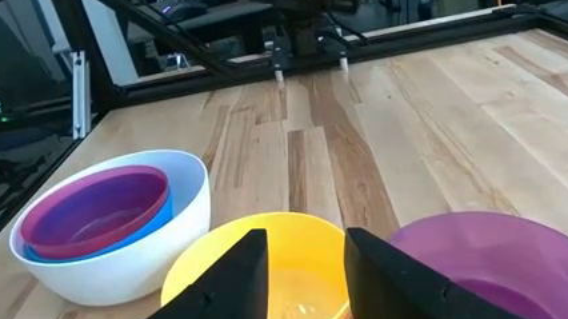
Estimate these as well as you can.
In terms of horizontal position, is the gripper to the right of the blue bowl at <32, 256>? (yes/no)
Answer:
Yes.
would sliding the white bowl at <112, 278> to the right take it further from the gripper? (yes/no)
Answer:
No.
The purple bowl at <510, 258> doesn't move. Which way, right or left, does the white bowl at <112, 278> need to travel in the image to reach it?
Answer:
Right.
